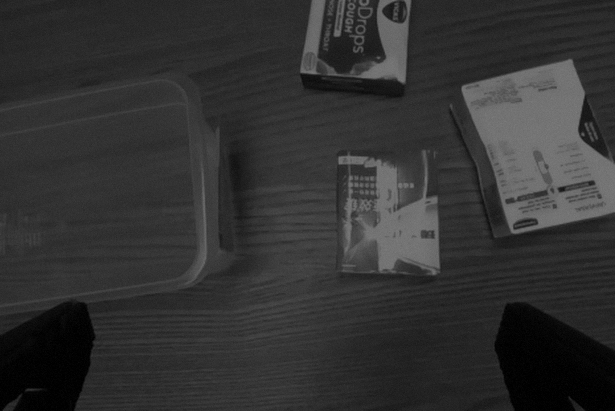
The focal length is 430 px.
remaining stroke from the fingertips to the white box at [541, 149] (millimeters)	194
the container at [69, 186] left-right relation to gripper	left
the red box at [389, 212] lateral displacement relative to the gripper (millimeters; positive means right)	+69
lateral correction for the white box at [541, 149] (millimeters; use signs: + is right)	+167
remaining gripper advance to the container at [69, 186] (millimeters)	260
